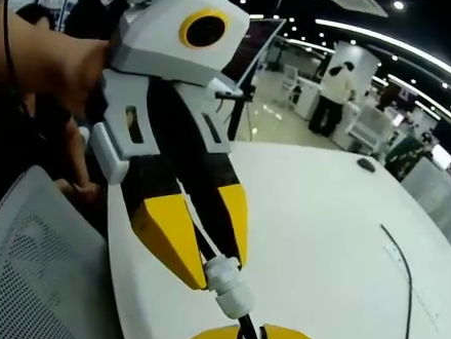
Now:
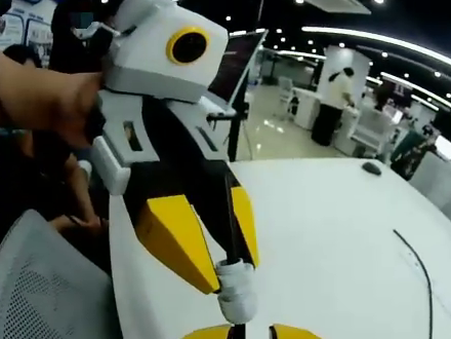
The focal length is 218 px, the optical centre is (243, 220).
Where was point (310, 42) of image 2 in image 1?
[321, 35]
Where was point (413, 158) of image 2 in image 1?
[408, 162]
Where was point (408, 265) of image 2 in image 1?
[392, 260]
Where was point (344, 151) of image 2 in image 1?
[340, 145]
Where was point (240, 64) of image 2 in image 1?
[253, 48]
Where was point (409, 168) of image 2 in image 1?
[402, 171]
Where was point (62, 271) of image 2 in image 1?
[61, 232]
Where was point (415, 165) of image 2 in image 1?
[409, 169]
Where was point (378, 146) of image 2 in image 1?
[375, 145]
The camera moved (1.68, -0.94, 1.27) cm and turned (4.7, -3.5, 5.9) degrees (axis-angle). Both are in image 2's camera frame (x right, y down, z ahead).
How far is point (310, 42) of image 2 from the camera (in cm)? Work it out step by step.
Same point in image 1: (321, 35)
Lens distortion: too large to triangulate
Depth by eye ≈ 428.0 cm
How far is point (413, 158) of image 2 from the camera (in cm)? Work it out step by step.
Same point in image 1: (408, 162)
Lens distortion: too large to triangulate
Depth by eye ≈ 180.7 cm
